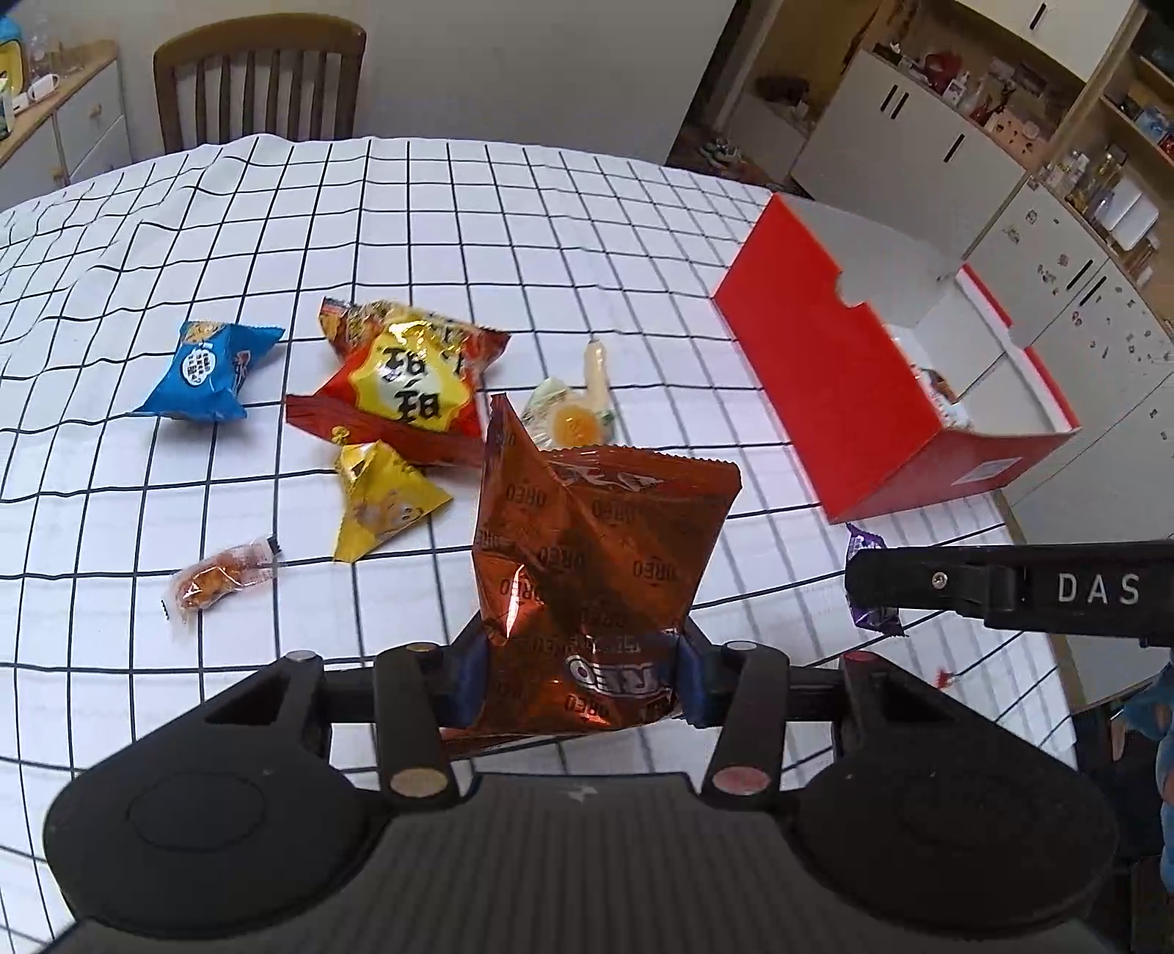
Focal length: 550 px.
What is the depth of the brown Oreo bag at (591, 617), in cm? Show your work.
True size ≈ 7.1 cm
Opposite edges: (576, 733), (615, 446)
Size in the image = √((615 - 576)² + (733 - 446)²) = 290 px
Distance from the camera = focal length × true size / size in the image = 550 × 7.1 / 290 = 13.5 cm
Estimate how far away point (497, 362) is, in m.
0.313
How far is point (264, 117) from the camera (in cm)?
75.5
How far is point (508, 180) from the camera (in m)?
0.428
